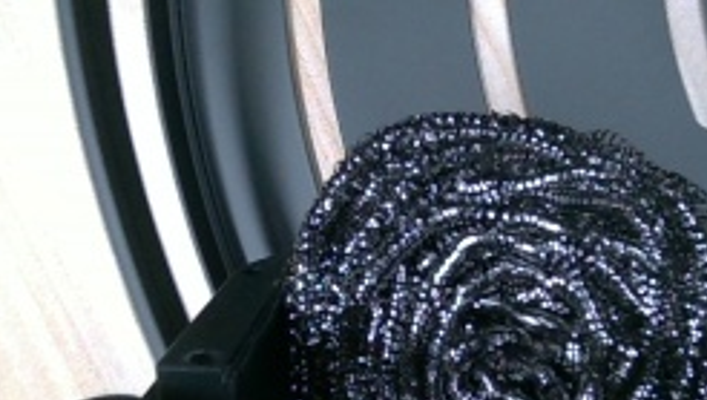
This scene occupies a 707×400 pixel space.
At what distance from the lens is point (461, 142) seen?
2.85 inches

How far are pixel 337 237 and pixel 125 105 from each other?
0.10 m

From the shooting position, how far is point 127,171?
149 mm

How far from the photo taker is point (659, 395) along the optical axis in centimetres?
6.2

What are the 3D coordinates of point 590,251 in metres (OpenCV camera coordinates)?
(0.024, 0.005, 0.061)

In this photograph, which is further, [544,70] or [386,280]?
[544,70]

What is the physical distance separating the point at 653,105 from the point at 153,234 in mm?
115

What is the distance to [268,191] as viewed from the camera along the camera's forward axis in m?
0.14

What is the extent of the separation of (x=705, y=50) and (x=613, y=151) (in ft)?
0.25

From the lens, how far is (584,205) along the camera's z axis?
6.3cm

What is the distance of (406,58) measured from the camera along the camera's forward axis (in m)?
0.14

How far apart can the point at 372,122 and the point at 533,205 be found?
0.08 meters

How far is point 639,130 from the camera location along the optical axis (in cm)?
12.8

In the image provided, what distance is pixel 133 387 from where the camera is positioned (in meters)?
0.15

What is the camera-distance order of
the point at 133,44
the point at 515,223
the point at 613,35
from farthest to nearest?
1. the point at 133,44
2. the point at 613,35
3. the point at 515,223

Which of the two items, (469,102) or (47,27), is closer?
(469,102)

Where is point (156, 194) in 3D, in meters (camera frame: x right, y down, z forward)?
(-0.045, -0.001, 0.150)

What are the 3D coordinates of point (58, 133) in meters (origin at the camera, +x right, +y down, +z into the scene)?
(-0.068, -0.015, 0.156)

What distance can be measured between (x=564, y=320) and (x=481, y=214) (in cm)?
1.4

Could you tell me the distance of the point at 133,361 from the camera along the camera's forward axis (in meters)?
0.15

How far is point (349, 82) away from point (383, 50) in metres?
0.01

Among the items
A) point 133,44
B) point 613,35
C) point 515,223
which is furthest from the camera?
point 133,44
